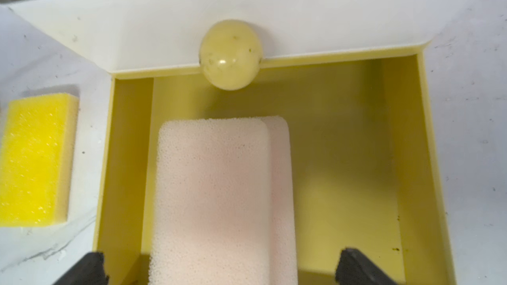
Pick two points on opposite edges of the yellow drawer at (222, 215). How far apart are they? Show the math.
Physical size ~ 19.7 cm
Endpoints: (96, 227), (441, 195)
Size in the image = sqrt((441 - 96)**2 + (227 - 195)**2) = 346 px
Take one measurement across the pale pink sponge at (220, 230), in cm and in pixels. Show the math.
Physical size ~ 7.1 cm
Endpoints: (153, 229), (270, 232)
Size in the image = sqrt((270 - 153)**2 + (232 - 229)**2) = 117 px
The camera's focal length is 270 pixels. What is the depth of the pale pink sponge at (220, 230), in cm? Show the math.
Distance = focal length * physical size / size in the image = 270 * 7.1 / 117 = 16.4 cm
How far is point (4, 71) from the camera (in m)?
0.317
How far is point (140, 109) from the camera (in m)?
0.222
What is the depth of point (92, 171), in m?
0.252
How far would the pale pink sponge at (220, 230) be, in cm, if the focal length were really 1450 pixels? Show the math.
Distance = focal length * physical size / size in the image = 1450 * 7.1 / 117 = 88.0 cm
